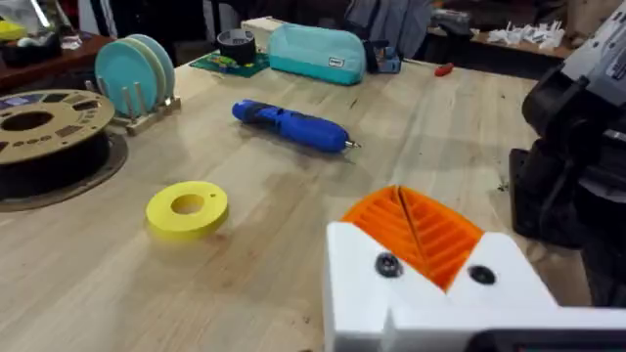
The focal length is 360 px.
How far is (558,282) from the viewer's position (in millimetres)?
359

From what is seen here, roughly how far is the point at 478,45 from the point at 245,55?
1.43 metres

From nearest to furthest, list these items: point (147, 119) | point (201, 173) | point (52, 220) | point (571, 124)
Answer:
point (571, 124)
point (52, 220)
point (201, 173)
point (147, 119)

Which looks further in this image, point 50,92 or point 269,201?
point 50,92

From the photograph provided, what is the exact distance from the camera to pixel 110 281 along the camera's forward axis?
1.098 ft

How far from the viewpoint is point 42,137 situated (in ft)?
1.36

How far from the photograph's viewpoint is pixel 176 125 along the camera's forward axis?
58.5 cm

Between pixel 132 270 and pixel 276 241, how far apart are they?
143 millimetres

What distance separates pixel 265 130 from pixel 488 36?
1652mm

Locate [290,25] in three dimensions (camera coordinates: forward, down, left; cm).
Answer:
(78.8, -34.0, 4.3)

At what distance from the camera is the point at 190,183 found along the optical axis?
43.6cm

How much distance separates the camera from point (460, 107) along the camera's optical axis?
2.285 feet

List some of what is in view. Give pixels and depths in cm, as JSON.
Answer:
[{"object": "rack", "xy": [145, 123], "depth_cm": 56.7}]

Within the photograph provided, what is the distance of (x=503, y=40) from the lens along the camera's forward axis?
5.713 ft

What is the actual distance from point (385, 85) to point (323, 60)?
0.15 metres

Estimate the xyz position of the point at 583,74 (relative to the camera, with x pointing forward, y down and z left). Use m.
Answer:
(0.343, -0.101, -0.263)

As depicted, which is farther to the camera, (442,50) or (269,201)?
(442,50)

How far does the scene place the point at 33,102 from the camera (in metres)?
0.49
